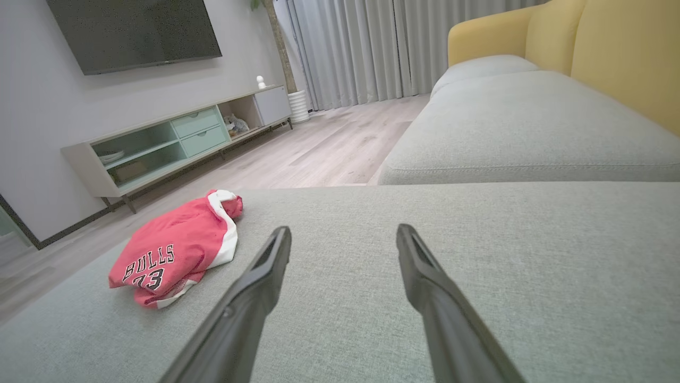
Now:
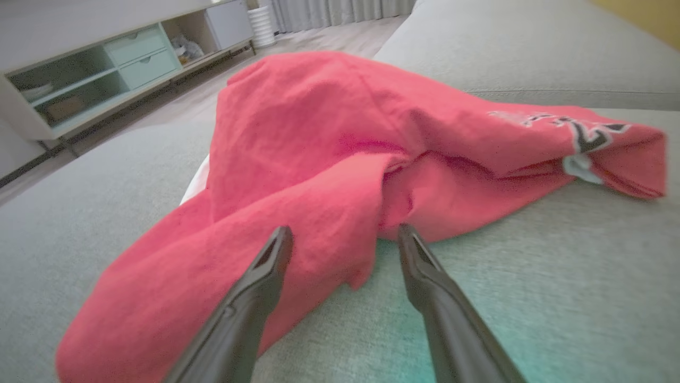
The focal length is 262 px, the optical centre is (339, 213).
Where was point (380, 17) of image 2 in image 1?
[401, 96]
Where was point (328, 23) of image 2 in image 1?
[355, 102]
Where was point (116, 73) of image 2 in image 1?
[177, 144]
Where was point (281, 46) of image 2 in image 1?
[314, 122]
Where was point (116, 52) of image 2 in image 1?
[179, 127]
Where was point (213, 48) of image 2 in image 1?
[257, 124]
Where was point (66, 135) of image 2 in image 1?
[129, 193]
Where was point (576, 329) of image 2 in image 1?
[564, 327]
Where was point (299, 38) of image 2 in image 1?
[330, 114]
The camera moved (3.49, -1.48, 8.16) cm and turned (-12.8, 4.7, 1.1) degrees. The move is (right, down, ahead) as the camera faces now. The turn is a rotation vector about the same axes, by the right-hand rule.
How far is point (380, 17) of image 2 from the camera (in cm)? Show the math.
In image 1: (401, 96)
Lens distortion: small
Corrected for the turn = (401, 96) rotated by (12.8, -4.7, -1.1) degrees = (383, 18)
Disparity in x = 383 − 380 = 3 px, too small to triangulate
Estimated depth ≈ 290.3 cm
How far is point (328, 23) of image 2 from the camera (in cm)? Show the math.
In image 1: (355, 102)
Lens distortion: small
Corrected for the turn = (355, 102) rotated by (12.8, -4.7, -1.1) degrees = (331, 24)
Disparity in x = 331 − 328 = 3 px, too small to triangulate
Estimated depth ≈ 312.3 cm
